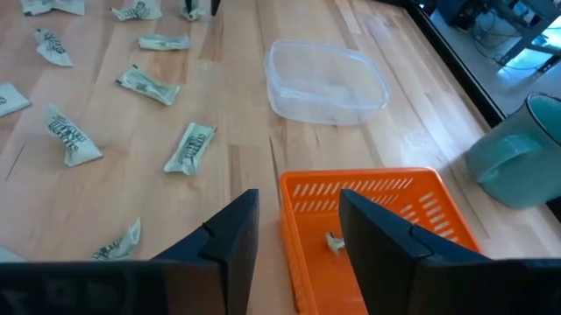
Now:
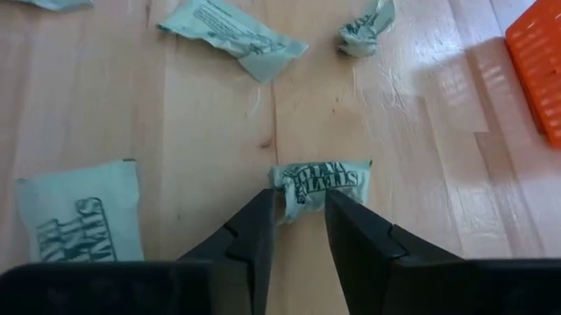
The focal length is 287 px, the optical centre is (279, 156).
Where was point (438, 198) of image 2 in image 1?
out of view
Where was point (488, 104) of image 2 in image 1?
hidden
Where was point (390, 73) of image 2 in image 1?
hidden
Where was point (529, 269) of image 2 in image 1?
on the gripper
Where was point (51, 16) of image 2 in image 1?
out of view
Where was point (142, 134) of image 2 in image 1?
out of view
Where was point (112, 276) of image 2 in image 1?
on the gripper
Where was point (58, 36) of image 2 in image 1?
out of view
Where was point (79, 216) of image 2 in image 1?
out of view
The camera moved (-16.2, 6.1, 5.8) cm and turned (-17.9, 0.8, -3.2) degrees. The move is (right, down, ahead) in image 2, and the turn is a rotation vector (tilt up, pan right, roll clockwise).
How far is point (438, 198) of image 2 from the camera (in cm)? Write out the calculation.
Match in image 1: out of view, so can't triangulate
Depth: about 13.9 cm
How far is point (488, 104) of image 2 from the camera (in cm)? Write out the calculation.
Match in image 1: hidden, so can't triangulate
Depth: about 17.2 cm
